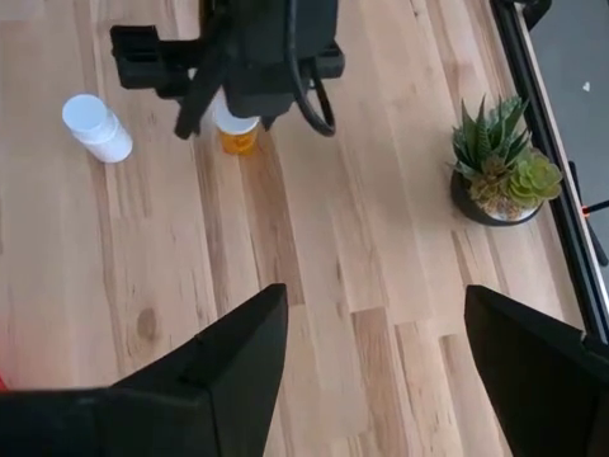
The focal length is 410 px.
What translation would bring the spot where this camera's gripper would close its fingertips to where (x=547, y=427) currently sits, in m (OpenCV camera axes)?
(0.021, 0.016, -0.040)

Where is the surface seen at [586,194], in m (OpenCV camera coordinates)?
(1.065, -0.127, 1.458)

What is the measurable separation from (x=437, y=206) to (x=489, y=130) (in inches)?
4.38

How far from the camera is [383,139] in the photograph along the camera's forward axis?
47.7cm

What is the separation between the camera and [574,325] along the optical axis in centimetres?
45.3

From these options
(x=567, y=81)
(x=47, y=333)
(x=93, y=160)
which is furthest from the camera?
(x=567, y=81)

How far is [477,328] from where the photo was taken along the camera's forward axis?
94 millimetres

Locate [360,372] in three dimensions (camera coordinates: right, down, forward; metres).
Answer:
(0.059, 0.148, 0.420)

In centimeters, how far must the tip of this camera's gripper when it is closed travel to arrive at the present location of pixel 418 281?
35.6

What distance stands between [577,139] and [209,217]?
1613 mm

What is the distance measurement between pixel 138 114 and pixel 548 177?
0.432 m

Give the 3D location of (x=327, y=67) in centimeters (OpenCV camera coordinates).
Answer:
(2.1, -13.5, 34.8)

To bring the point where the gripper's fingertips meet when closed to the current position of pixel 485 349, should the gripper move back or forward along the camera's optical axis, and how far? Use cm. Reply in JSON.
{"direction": "back", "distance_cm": 1.7}

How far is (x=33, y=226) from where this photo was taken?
418mm

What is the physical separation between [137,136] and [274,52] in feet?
0.841

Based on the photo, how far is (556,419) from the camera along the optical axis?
65mm

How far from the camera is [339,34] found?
50.1 centimetres

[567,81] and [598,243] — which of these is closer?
[598,243]

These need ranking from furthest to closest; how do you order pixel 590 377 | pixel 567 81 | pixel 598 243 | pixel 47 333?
pixel 567 81
pixel 598 243
pixel 47 333
pixel 590 377

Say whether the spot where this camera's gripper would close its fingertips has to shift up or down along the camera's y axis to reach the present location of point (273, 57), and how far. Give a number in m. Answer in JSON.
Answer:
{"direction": "up", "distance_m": 0.120}

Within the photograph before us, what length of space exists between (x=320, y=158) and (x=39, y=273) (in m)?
0.297

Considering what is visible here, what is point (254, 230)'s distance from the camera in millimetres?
440

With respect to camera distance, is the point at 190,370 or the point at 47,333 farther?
the point at 47,333

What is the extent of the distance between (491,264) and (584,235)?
4.85 inches

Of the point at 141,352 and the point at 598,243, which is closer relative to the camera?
the point at 141,352

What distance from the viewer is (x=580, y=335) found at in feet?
0.234

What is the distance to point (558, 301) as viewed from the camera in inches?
18.01
